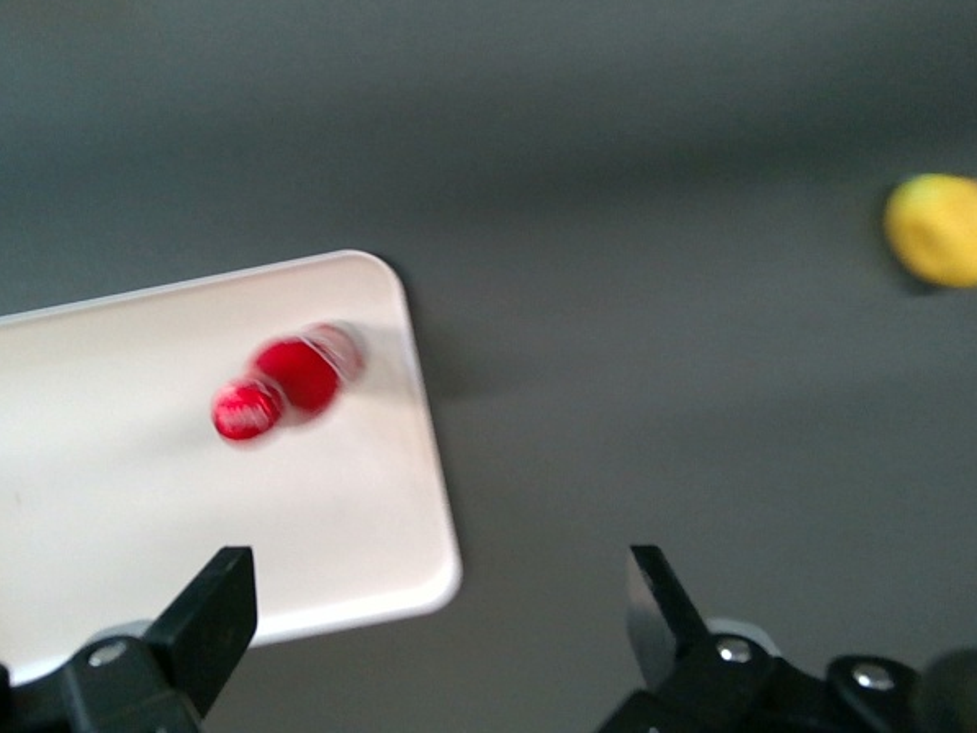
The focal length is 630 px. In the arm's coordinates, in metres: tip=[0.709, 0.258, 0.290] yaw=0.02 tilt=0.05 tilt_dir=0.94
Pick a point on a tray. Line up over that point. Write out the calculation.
Tray: at (107, 504)
Spot straight below the gripper: (449, 380)
Offset right in the image ≈ -0.249 m
Offset up in the image ≈ -0.084 m
Image right, in the arm's axes = (cos(yaw), sin(yaw)) = (cos(0.02), sin(0.02)) = (1.000, 0.020)
Image up, in the arm's axes = (-sin(yaw), cos(yaw)) = (-0.020, 1.000)
Move = offset right × image right + offset up × image up = -0.249 × (1.000, 0.020) + (-0.084) × (-0.020, 1.000) = (-0.247, -0.089) m
Target = tip + move = (0.709, 0.258) + (-0.247, -0.089) = (0.462, 0.169) m
Distance to move = √((-0.247)² + (-0.089)²) = 0.263 m
Lined up already (within 0.02 m)? 0.263 ≥ 0.02, so no
